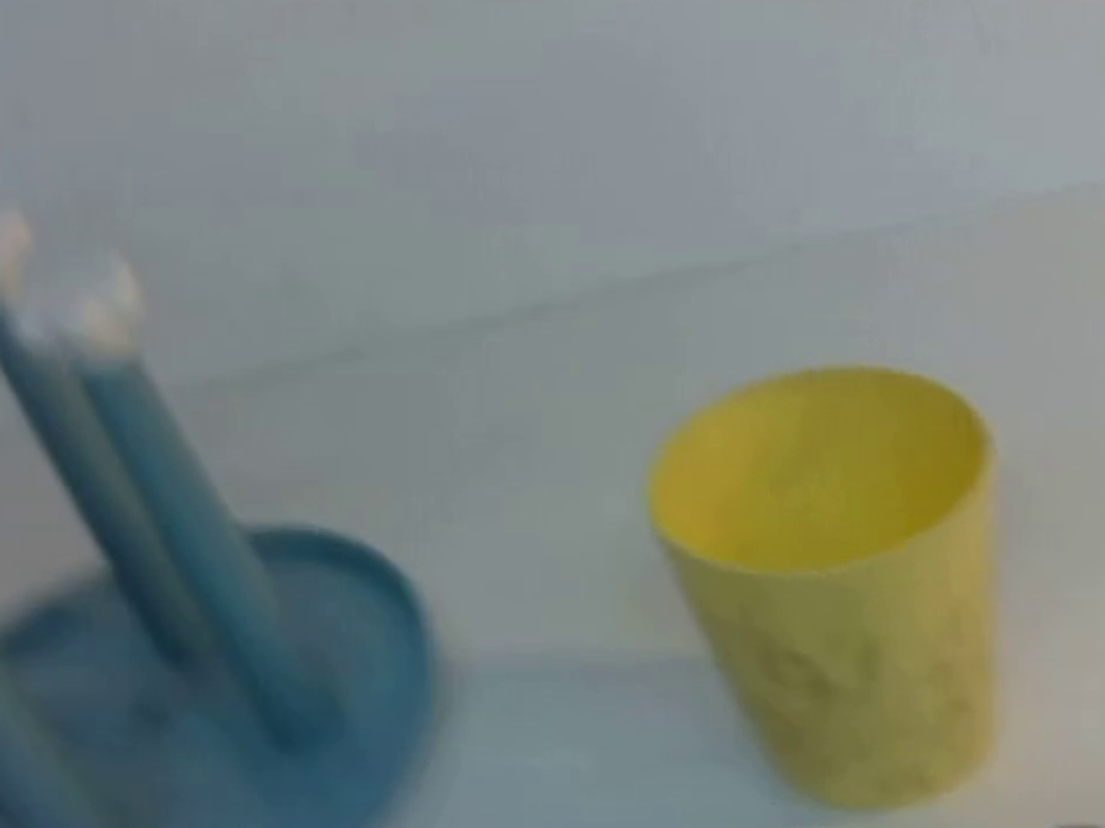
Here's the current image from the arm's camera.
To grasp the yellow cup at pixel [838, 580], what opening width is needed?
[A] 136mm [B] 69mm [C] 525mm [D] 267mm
[B] 69mm
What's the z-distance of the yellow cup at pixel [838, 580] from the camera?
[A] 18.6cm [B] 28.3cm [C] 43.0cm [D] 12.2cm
[B] 28.3cm
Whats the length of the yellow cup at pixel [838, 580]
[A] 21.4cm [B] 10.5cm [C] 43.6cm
[B] 10.5cm
